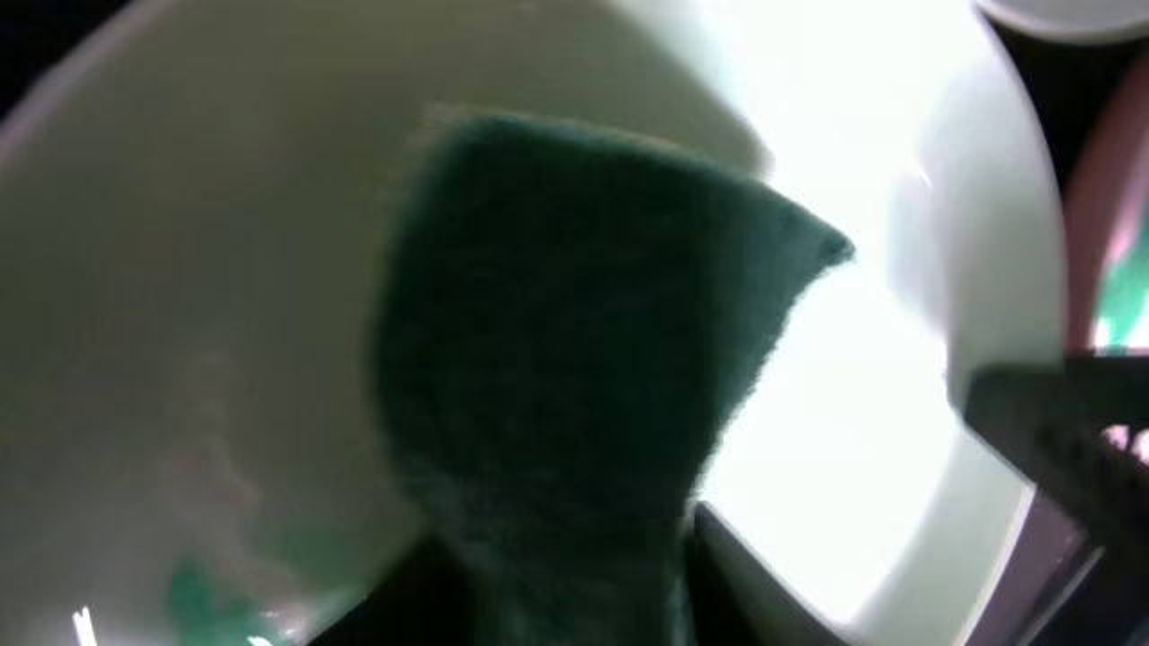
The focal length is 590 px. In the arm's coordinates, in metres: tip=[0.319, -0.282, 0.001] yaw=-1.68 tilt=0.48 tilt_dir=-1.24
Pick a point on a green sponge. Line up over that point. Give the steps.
Green sponge: at (575, 341)
Going straight down, the gripper lands at: (573, 530)
Offset right in the image: about -0.001 m
Offset up in the image: about 0.032 m
Image right, in the arm's axes = (cos(yaw), sin(yaw)) = (cos(-1.68), sin(-1.68)) = (-0.109, -0.994)
Image up, in the arm's axes = (-sin(yaw), cos(yaw)) = (0.994, -0.109)
Move = offset right * image right + offset up * image up = -0.001 * (-0.109, -0.994) + 0.032 * (0.994, -0.109) = (0.032, -0.002) m
Goal = tip + move = (0.319, -0.282) + (0.032, -0.002) = (0.351, -0.284) m
Length of the move = sqrt(0.032^2 + (-0.002)^2) = 0.032 m
Lined up to begin with (within 0.02 m)? 0.032 >= 0.02, so no
